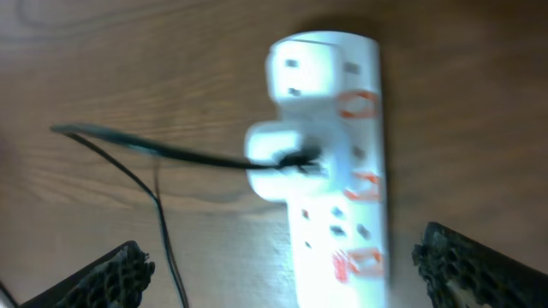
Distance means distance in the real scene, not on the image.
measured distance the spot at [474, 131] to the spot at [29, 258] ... 23 in
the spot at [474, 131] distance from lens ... 7 in
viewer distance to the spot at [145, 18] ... 10 in
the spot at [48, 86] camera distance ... 13 in
